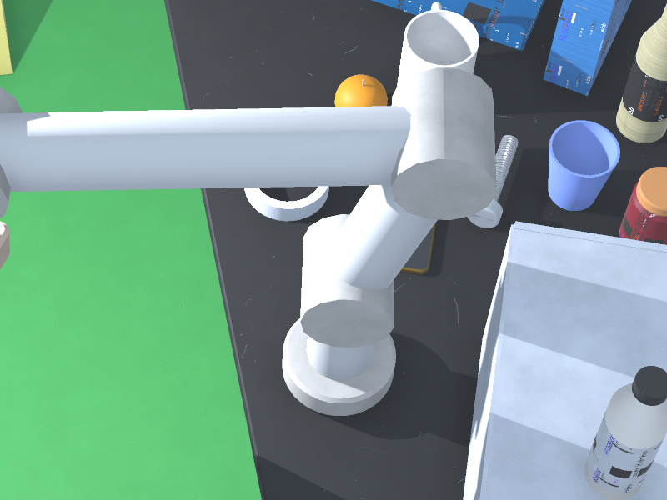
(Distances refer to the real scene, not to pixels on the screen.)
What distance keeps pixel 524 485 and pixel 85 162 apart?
47.5 centimetres

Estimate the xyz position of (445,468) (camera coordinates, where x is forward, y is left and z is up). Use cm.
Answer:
(176.6, -11.5, -22.4)

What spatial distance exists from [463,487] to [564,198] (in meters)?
0.37

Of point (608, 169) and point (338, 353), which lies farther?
point (608, 169)

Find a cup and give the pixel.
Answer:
(583, 158)

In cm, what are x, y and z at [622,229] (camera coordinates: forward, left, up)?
(191.8, -32.1, 2.3)

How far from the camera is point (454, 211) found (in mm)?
1492

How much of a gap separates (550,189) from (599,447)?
0.53 meters

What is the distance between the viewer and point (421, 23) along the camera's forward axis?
1994 mm

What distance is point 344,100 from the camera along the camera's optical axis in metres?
1.97

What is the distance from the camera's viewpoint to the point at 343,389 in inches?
69.69

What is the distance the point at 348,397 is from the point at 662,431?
42.8 cm

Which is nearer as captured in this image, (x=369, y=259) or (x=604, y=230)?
(x=369, y=259)

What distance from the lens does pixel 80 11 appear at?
10.193ft

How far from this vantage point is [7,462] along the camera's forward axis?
8.555 feet

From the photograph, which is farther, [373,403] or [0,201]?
[373,403]

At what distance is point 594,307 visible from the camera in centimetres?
162.6

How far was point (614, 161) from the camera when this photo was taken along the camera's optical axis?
1.90 metres
